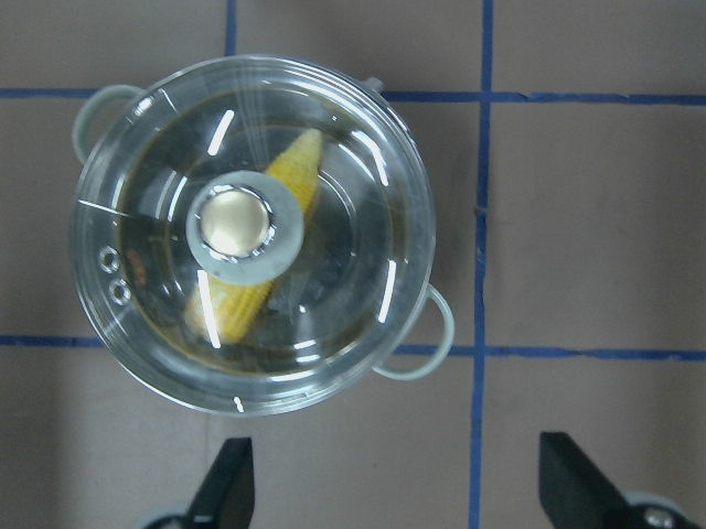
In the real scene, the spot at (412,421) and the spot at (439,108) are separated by 29.3 cm, point to point.
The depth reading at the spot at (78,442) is 48.4 cm.
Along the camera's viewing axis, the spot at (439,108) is 47.6 cm out.
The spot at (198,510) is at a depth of 11.0 cm.
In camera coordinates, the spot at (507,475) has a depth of 47.1 cm.
